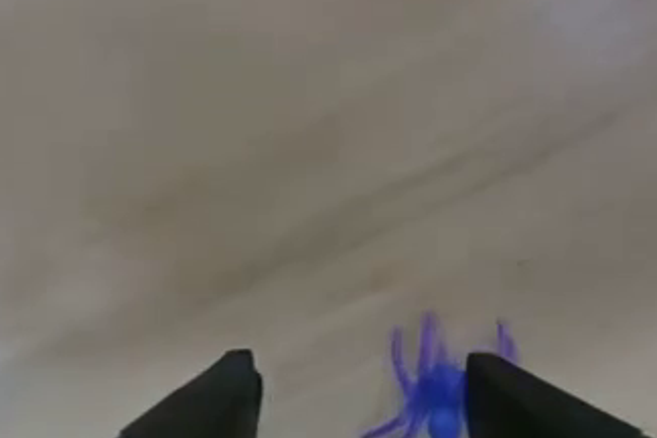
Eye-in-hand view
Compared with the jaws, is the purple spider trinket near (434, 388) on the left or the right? right
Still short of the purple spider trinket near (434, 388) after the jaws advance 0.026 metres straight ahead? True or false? false
